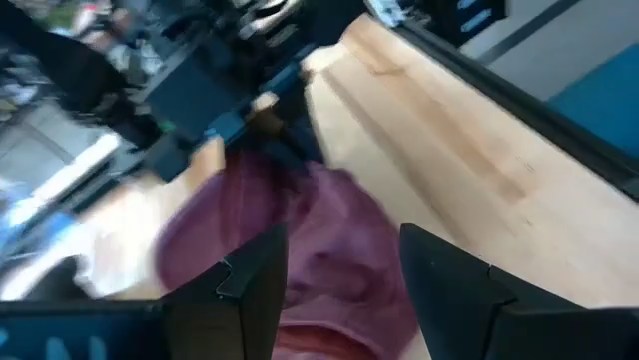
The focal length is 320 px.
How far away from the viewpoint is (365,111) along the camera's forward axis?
327mm

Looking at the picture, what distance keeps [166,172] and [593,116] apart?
51.5 cm

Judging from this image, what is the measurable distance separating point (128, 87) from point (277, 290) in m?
0.457

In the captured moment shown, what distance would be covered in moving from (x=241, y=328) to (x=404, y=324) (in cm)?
16.9

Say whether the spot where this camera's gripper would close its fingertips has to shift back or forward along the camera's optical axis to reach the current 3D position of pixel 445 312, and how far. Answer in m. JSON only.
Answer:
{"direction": "back", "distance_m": 0.034}

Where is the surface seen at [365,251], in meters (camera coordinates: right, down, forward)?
(0.030, 0.046, 0.219)

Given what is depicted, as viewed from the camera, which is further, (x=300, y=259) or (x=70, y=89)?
(x=70, y=89)

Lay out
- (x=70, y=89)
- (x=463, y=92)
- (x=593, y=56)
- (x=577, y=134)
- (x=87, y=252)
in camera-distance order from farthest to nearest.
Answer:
1. (x=593, y=56)
2. (x=87, y=252)
3. (x=70, y=89)
4. (x=463, y=92)
5. (x=577, y=134)

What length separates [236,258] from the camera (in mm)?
78

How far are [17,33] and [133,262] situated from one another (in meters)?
0.277

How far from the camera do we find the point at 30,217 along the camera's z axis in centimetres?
55.3

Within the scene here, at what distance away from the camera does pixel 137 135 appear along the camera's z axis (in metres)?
0.459

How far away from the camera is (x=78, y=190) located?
528mm

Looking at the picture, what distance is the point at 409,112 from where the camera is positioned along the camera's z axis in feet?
0.980

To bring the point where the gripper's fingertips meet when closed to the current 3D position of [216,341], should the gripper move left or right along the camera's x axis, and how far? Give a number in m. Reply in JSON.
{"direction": "left", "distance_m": 0.027}

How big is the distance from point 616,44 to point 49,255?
1.635 meters

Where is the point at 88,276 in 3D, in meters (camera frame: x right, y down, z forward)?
(-0.304, 0.122, 0.416)

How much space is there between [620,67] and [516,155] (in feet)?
1.203

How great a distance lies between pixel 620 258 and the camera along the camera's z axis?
17.5 cm

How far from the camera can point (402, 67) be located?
0.334 m

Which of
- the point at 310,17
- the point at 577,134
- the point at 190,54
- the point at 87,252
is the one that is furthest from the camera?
the point at 87,252

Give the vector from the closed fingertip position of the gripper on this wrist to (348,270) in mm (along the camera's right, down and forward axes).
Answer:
(8, 40, 110)

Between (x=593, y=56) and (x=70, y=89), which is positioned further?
(x=593, y=56)

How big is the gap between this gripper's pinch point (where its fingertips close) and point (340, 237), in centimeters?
11.6

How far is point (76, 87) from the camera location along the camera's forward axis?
385 mm

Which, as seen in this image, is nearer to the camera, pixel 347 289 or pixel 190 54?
pixel 190 54

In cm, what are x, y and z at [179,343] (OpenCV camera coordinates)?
(-1.8, 2.0, 3.9)
